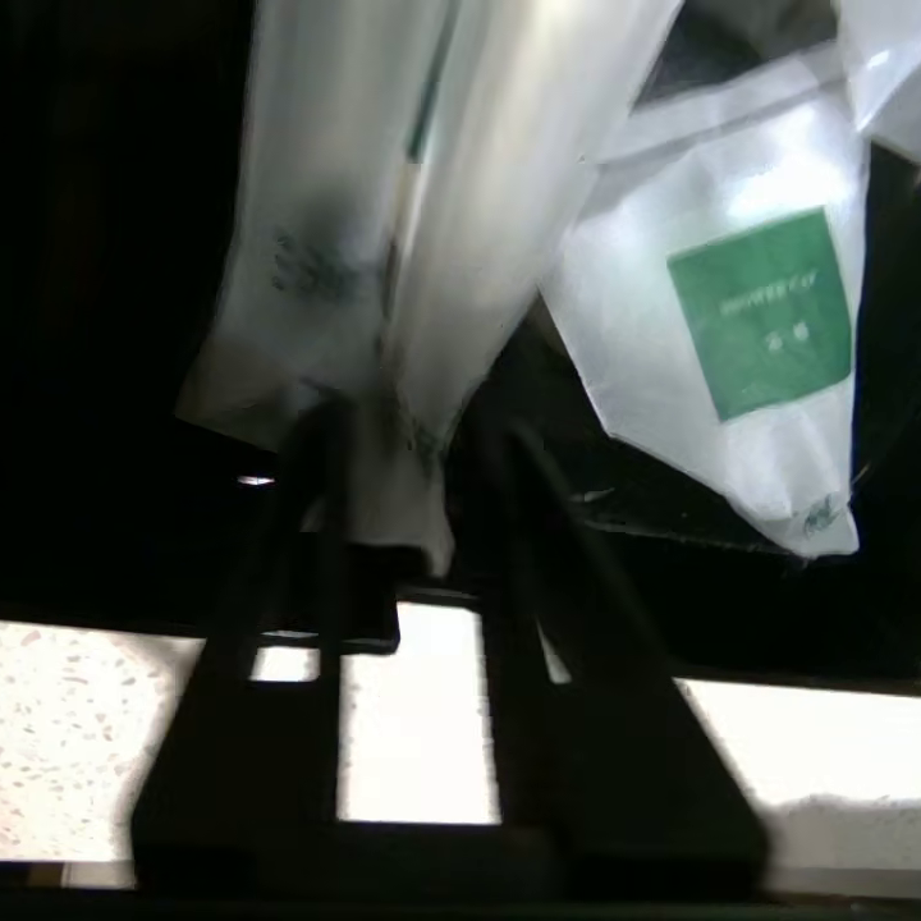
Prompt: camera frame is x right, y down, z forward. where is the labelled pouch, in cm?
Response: [6.0, -3.1, 13.7]

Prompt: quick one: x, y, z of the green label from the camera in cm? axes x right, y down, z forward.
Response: [6.9, -3.0, 13.6]

